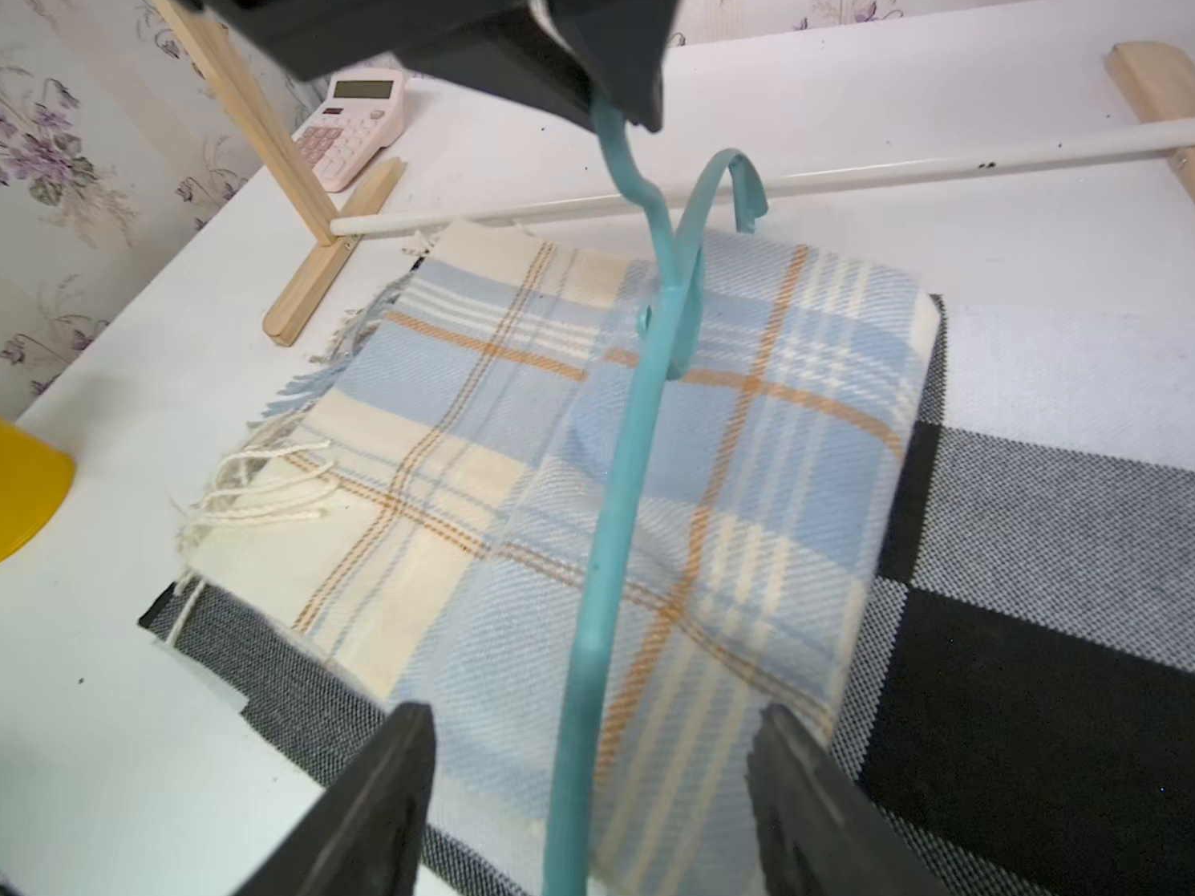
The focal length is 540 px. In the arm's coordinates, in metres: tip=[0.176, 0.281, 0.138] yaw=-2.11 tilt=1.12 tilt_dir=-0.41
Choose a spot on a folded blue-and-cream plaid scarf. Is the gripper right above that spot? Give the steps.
Folded blue-and-cream plaid scarf: pixel (436, 480)
Where the gripper would land: (667, 789)
Gap right in the picture ~ -0.103 m
Gap up in the picture ~ 0.122 m
Picture right, in the arm's axes = (cos(yaw), sin(yaw)) = (cos(-2.11), sin(-2.11)) = (-0.513, -0.858)
Picture up, in the arm's axes = (-sin(yaw), cos(yaw)) = (0.858, -0.513)
Move = gap right * picture right + gap up * picture up = -0.103 * (-0.513, -0.858) + 0.122 * (0.858, -0.513) = (0.158, 0.026) m
Goal = tip + move = (0.176, 0.281) + (0.158, 0.026) = (0.334, 0.307) m
Distance to move = sqrt(0.158**2 + 0.026**2) = 0.160 m
Lined up (within 0.02 m)? 0.160 >= 0.02, so no
